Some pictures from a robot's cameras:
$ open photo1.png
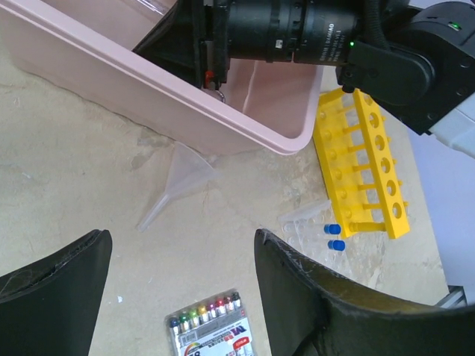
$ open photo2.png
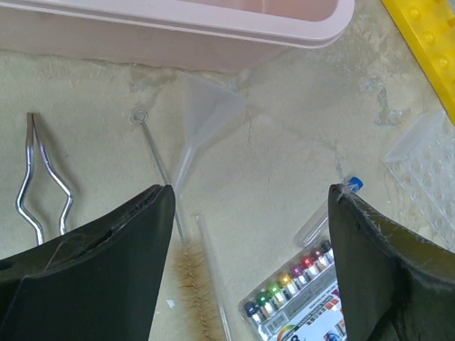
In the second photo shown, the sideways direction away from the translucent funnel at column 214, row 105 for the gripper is right.
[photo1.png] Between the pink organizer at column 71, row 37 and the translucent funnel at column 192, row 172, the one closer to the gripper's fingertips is the pink organizer.
